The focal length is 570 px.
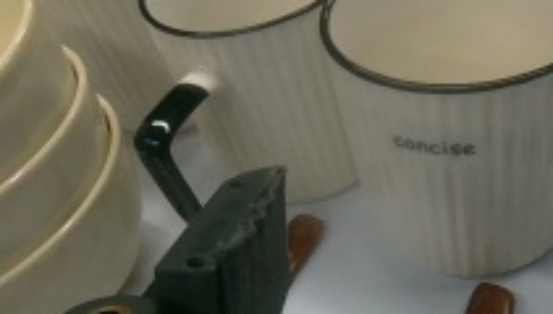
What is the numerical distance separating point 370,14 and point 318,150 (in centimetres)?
5.8

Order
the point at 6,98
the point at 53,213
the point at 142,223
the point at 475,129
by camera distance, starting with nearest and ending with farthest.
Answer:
1. the point at 475,129
2. the point at 6,98
3. the point at 53,213
4. the point at 142,223

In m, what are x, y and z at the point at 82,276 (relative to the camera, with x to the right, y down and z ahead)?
(-0.065, 0.041, 0.211)

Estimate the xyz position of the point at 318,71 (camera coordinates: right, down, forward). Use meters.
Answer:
(0.016, -0.030, 0.204)

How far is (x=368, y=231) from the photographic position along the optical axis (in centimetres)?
23.7

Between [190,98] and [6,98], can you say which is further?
[190,98]

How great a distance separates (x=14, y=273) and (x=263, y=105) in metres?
0.09

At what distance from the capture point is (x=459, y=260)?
7.70 inches

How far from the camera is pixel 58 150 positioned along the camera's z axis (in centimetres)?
19.1

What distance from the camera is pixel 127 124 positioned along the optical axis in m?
0.32

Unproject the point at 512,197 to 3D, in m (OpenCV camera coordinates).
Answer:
(0.074, 0.013, 0.169)

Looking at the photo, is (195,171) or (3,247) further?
(195,171)

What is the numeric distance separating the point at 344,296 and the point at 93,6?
163 millimetres

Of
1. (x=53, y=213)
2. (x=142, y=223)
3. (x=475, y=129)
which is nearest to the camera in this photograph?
(x=475, y=129)

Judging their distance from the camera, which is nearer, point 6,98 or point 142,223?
point 6,98

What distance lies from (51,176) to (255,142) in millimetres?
72

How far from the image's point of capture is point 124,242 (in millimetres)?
229

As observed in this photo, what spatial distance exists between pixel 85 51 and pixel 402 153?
0.578 ft

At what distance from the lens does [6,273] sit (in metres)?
0.19

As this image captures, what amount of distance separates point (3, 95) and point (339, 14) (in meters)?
0.10

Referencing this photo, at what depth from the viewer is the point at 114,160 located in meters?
0.21

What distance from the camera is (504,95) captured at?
140mm

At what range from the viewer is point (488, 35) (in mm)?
214
